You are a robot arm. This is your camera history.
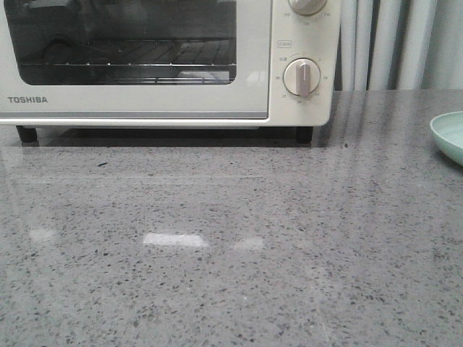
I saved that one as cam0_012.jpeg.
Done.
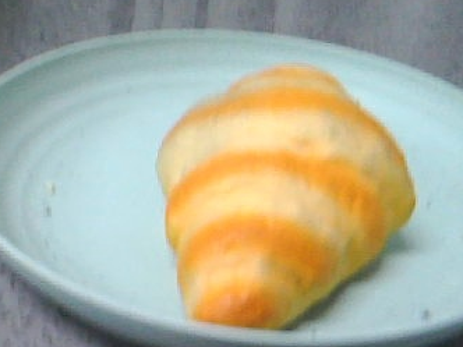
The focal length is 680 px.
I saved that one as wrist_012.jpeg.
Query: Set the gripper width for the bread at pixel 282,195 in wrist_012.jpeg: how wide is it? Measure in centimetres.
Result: 7.7 cm, roughly.
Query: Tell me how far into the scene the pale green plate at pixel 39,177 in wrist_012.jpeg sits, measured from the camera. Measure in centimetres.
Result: 25.3 cm, roughly.
